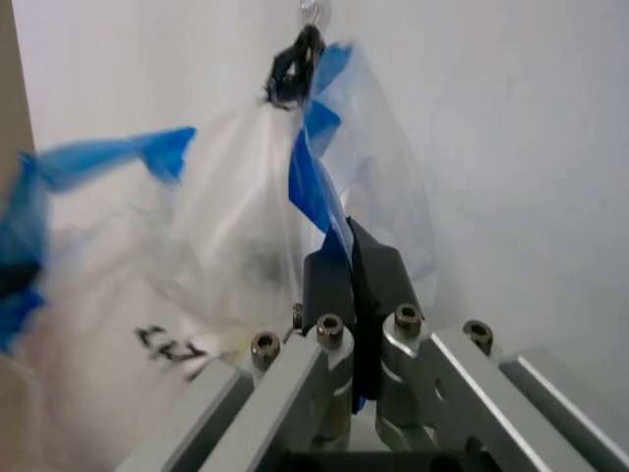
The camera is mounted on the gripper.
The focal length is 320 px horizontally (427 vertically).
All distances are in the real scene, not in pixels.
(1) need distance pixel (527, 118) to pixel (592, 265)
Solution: 9.6cm.
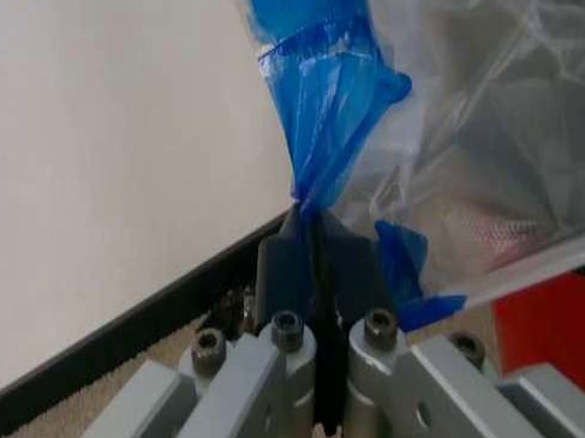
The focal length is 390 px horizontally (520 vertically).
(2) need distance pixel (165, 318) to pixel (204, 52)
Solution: 24.1cm.
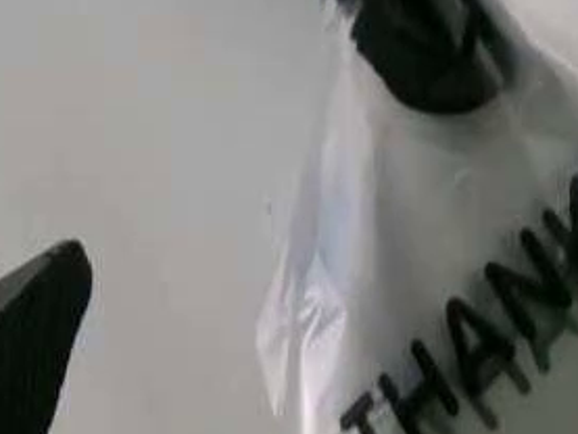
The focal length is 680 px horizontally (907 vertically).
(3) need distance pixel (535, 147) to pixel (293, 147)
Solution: 12.5cm.
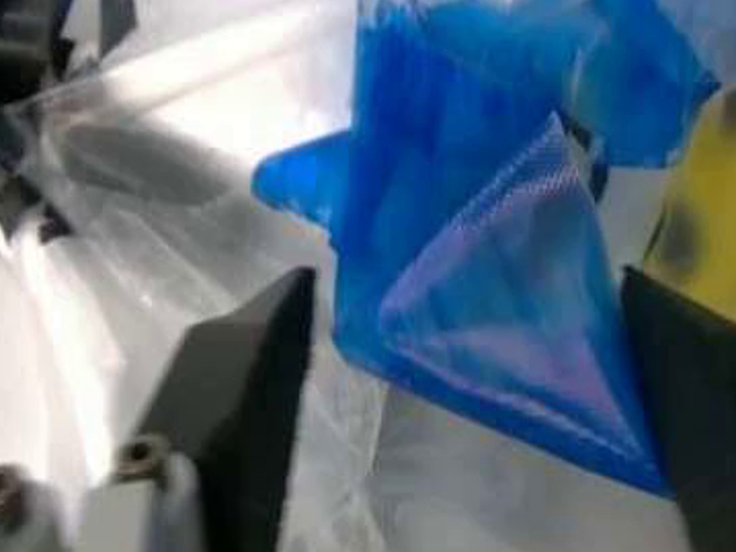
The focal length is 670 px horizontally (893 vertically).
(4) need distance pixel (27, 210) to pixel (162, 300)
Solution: 3.9cm.
